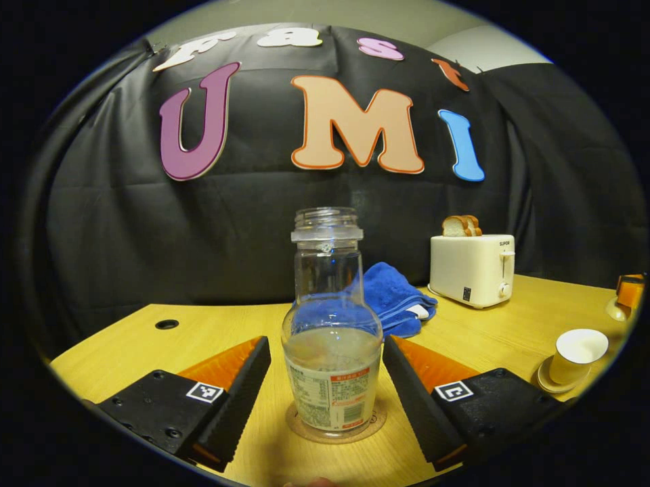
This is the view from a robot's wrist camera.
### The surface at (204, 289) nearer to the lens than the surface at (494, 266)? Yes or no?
No

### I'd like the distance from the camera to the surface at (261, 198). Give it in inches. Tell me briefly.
Around 16.7 inches.

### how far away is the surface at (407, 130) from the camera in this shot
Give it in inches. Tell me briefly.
Approximately 18.0 inches.

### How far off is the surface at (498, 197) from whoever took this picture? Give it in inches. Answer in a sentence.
It's 21.2 inches away.

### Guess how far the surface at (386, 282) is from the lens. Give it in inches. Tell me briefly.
Looks like 15.0 inches.

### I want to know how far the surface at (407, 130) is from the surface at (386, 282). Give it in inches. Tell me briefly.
Around 16.9 inches, point to point.

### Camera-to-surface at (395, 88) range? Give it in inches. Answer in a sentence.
I'd say 17.5 inches.

